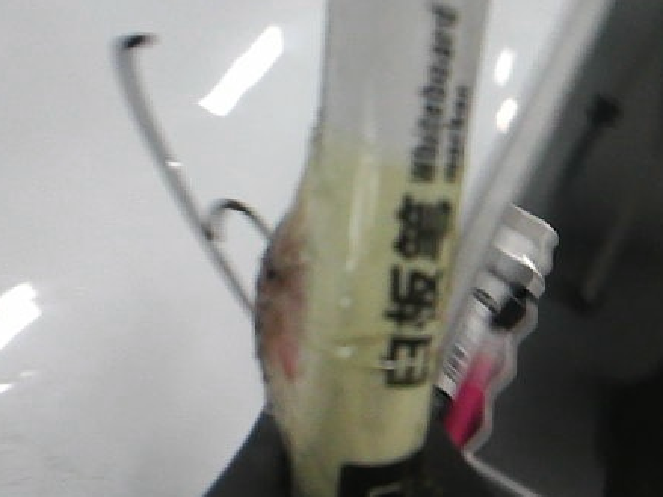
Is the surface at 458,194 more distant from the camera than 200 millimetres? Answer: no
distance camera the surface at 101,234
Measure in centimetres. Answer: 20 centimetres
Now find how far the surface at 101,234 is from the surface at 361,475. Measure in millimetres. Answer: 124 millimetres
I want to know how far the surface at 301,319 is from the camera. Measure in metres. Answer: 0.10 metres
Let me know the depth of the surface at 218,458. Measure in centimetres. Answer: 21 centimetres
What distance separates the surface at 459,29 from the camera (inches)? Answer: 3 inches
